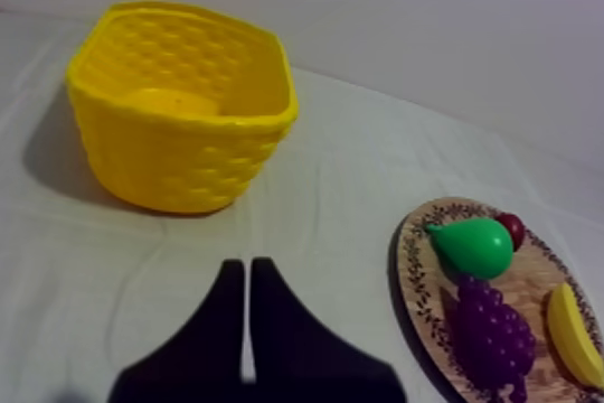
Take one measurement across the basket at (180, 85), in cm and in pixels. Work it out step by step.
Physical size ~ 17.8 cm
Edge pixels: (67, 73), (278, 142)
Size in the image = sqrt((278 - 67)**2 + (142 - 73)**2) = 222 px
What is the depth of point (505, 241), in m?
0.386
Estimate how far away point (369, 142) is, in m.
0.596
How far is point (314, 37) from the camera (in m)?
0.707
